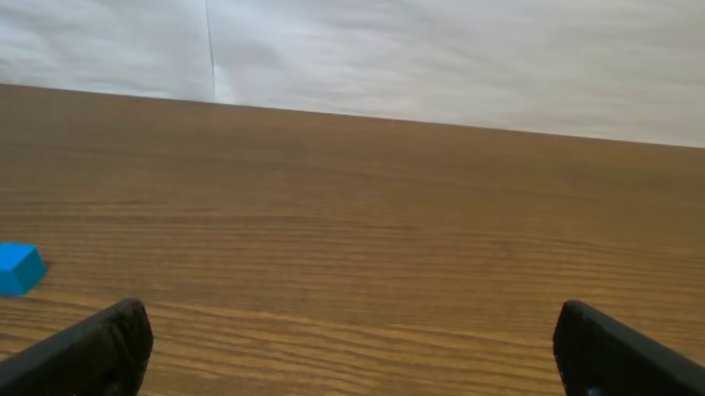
**Depth estimate for the blue cube at (9,269), please. Report lengths in metres.**
Approximately 0.295 m.

**Find the distance between the surface at (466,298) and the surface at (659,309). Report lengths in metres.**
Around 0.161 m.

**Find which of the surface at (537,50) and the surface at (466,298) lies farther from the camera.**
The surface at (537,50) sits farther back.

